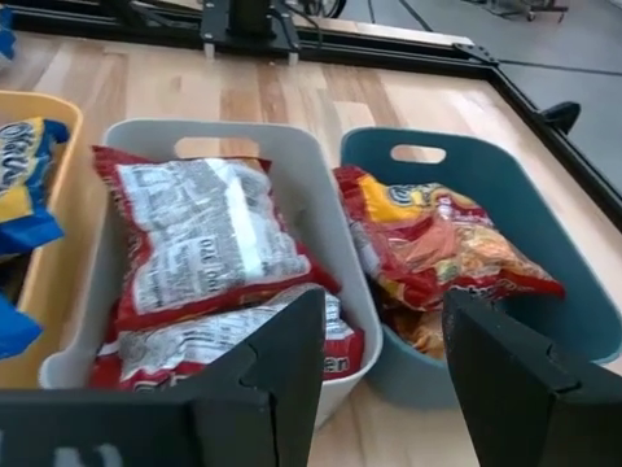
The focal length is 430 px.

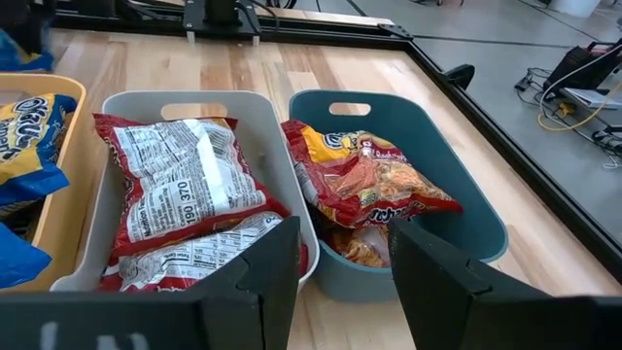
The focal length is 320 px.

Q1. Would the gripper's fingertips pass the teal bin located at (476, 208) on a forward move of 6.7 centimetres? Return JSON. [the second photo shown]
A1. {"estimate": false}

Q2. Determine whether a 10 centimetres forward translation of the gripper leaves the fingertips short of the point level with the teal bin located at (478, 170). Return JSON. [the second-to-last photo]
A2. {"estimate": true}

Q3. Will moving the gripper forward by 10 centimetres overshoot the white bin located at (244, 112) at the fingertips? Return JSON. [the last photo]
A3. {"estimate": false}

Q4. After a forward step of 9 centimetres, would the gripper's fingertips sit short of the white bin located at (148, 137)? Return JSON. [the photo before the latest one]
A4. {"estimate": true}

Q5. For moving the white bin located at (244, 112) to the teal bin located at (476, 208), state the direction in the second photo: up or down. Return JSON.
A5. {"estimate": "down"}

